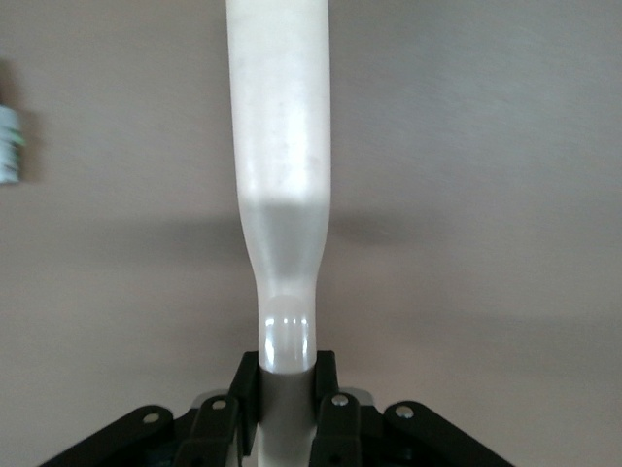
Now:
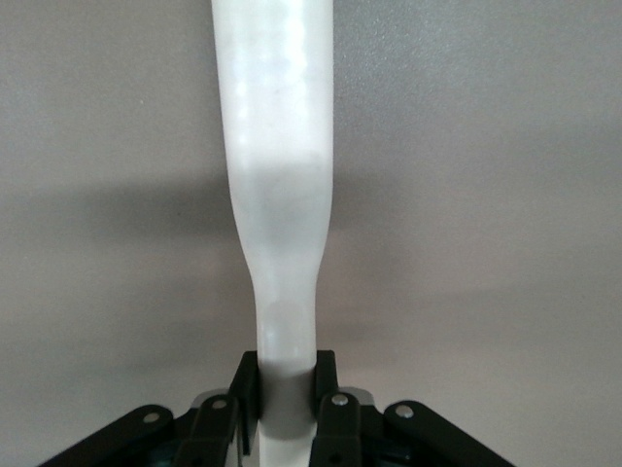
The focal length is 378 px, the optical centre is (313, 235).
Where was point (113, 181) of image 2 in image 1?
[357, 289]
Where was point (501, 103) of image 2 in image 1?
out of view
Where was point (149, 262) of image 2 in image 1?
[371, 352]
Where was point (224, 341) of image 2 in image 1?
hidden
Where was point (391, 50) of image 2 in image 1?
[602, 214]
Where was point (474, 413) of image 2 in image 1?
out of view
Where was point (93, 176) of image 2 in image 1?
[343, 284]
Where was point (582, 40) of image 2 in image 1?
out of view
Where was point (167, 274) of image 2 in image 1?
[383, 364]
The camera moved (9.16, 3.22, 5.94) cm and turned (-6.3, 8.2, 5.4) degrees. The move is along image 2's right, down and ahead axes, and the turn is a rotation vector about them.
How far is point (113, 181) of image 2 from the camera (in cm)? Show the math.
Match in image 1: (357, 289)
Lens distortion: small
Corrected for the turn = (357, 289) rotated by (6.3, -8.2, -5.4) degrees = (305, 245)
Disparity in x = 305 - 113 = 192 px
Pixels from centre = 305 - 313 = -8 px
Depth = (focal length * move right - pixels from centre * move ahead) / disparity = (378 * 9.16 - (-8) * 5.94) / 192 = (3462.48 - (-47.52)) / 192 = 3510 / 192 = 18.3 cm
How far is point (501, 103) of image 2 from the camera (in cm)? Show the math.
Match in image 1: out of view, so can't triangulate
Estimated depth: about 17.0 cm
